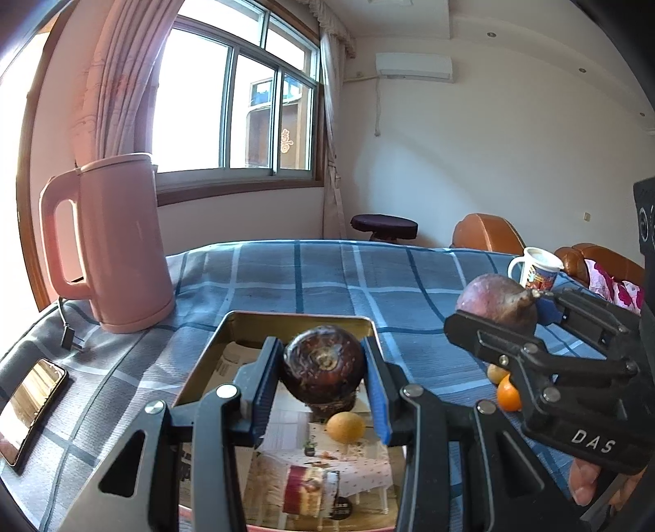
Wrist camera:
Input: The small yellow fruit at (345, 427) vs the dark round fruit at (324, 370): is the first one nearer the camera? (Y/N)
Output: N.
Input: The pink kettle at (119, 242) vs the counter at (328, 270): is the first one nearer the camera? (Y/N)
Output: Y.
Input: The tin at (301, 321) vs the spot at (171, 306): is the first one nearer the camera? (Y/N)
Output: Y.
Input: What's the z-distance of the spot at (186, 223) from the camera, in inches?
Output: 42.9 in.
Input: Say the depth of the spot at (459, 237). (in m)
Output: 1.716 m.
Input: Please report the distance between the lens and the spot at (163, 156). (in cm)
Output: 93.6 cm.
